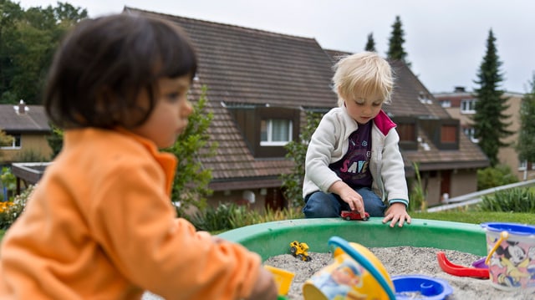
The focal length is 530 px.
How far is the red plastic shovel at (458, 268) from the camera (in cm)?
211.7
